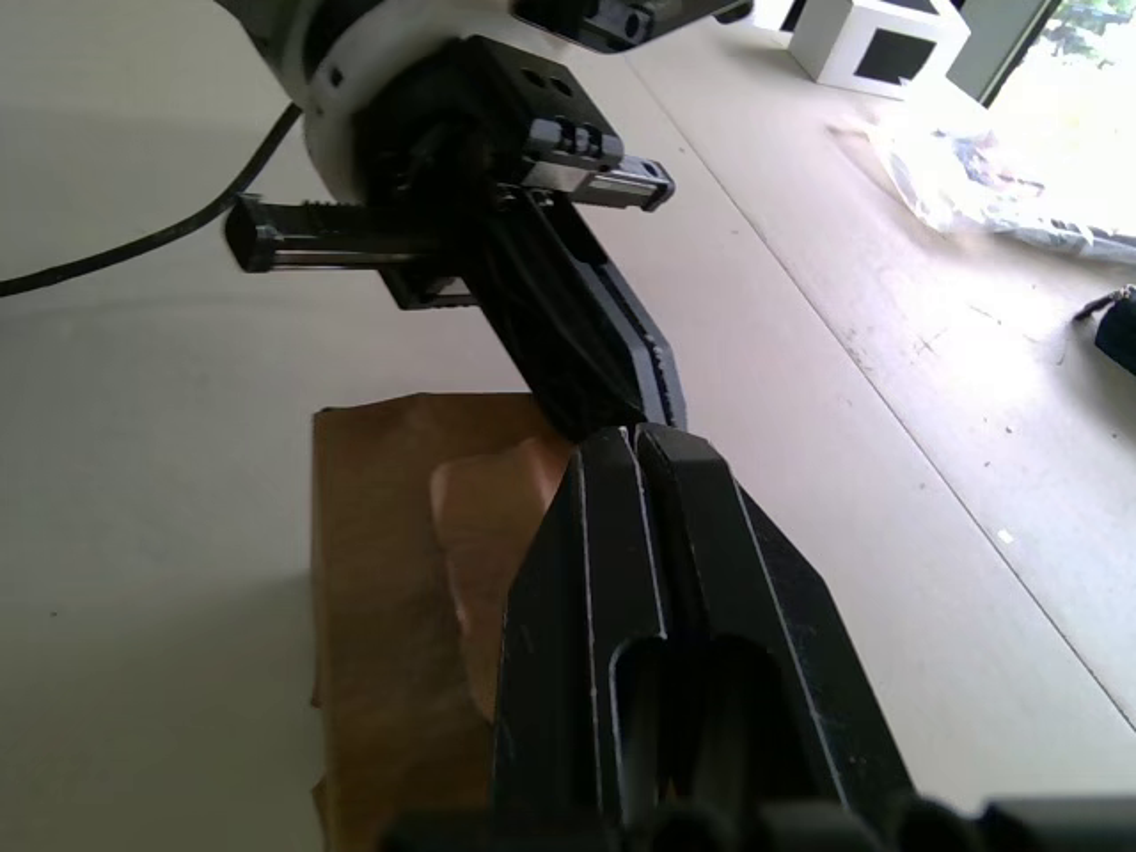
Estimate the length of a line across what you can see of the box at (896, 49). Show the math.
Actual span ≈ 12.4 cm
Edges: (790, 49), (959, 49)
Apparent span = 959 - 790 = 169 px
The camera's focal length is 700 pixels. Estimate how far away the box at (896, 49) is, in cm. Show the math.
Depth = focal length × actual span / apparent span = 700 × 12.4 / 169 = 51.4 cm
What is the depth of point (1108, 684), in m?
0.220
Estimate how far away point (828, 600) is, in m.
0.064
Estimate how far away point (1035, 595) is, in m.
0.240
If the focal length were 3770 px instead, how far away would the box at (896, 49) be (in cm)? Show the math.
Depth = focal length × actual span / apparent span = 3770 × 12.4 / 169 = 276.6 cm
